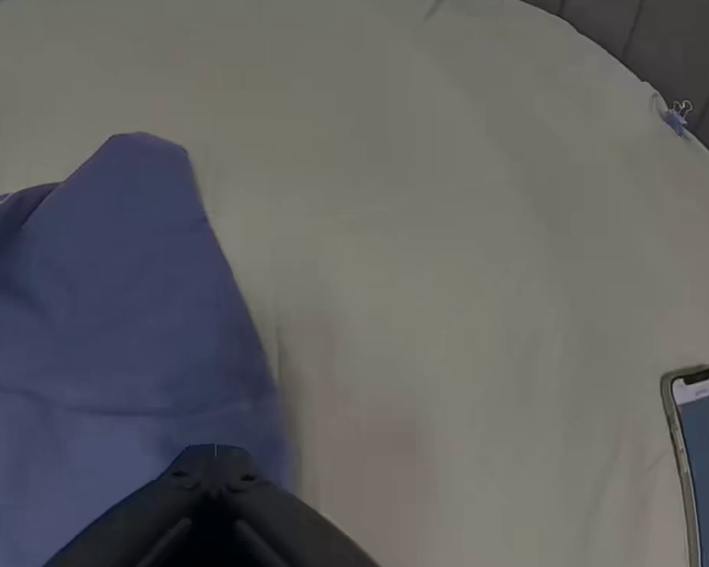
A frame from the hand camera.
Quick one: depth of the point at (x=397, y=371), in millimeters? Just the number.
202
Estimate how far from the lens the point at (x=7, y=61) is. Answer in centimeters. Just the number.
34.6
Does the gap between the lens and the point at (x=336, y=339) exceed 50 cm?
nope
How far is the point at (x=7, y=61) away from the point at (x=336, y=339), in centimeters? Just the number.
50.2
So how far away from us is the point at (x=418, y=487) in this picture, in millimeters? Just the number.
173
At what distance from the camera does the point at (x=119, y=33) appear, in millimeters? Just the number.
401
